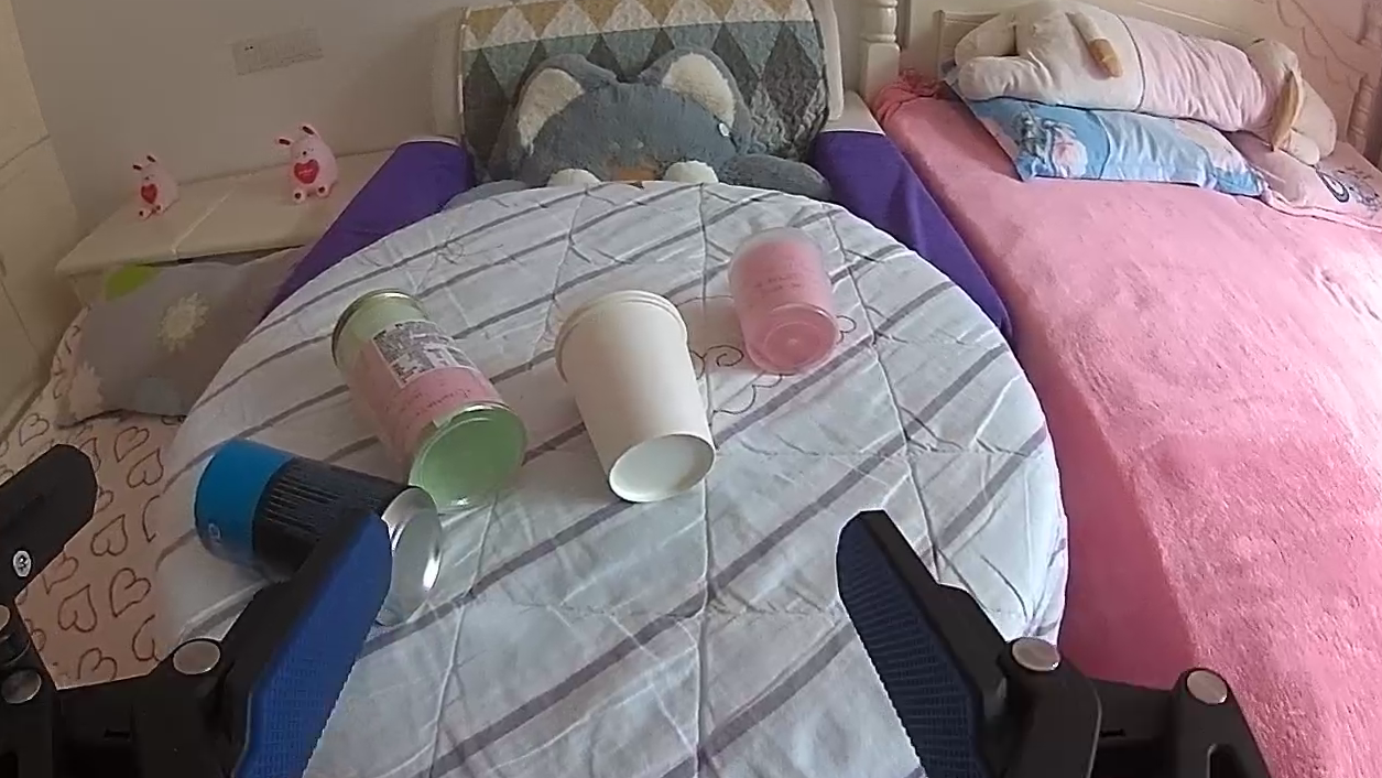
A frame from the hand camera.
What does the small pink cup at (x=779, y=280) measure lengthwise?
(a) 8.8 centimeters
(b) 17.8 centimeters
(a)
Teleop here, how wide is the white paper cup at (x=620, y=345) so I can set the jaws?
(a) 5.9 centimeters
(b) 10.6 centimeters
(a)
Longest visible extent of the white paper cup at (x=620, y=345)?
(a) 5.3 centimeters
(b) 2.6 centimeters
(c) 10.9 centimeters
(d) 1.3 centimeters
(c)
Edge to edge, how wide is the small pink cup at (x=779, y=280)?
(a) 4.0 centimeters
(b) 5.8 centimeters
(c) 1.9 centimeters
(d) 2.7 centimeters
(b)
